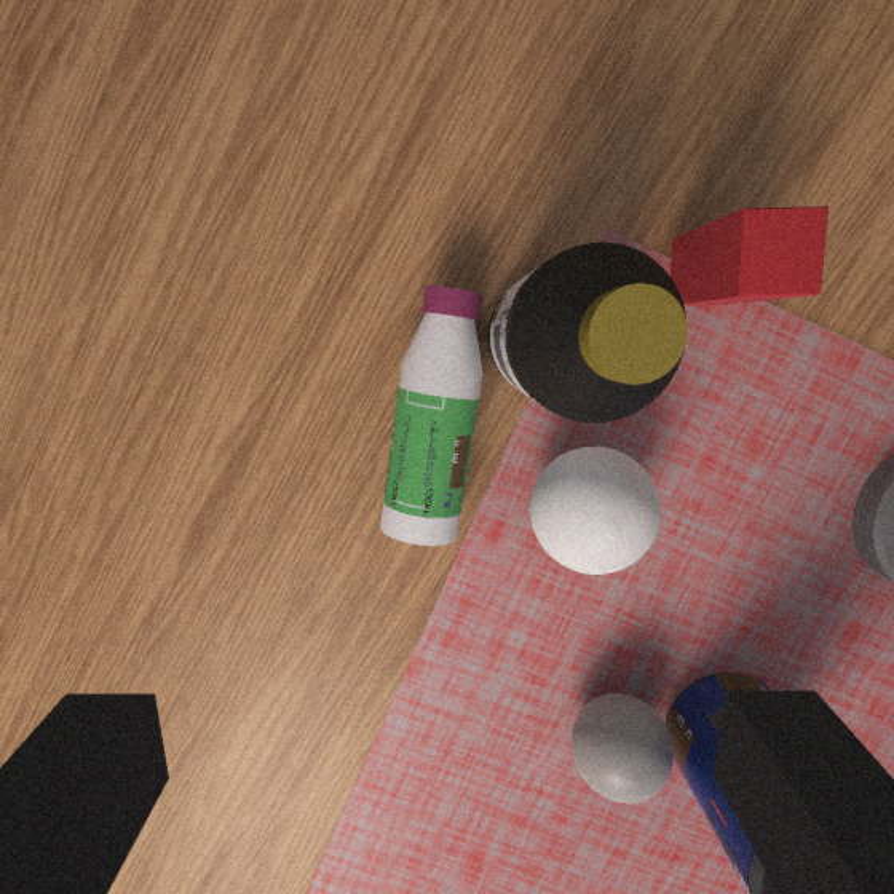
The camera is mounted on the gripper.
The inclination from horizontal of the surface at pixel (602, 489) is 35°.
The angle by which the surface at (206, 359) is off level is 0°.
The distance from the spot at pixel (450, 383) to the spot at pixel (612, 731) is 8 in.
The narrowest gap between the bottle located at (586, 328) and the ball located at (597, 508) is 1 in.
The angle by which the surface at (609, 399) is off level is 55°.
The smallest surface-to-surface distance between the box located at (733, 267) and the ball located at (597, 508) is 3 in.
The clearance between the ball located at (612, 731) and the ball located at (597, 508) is 3 in.
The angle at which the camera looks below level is 79°.
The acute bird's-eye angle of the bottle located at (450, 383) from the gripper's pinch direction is 82°.
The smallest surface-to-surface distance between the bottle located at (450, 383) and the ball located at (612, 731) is 5 in.
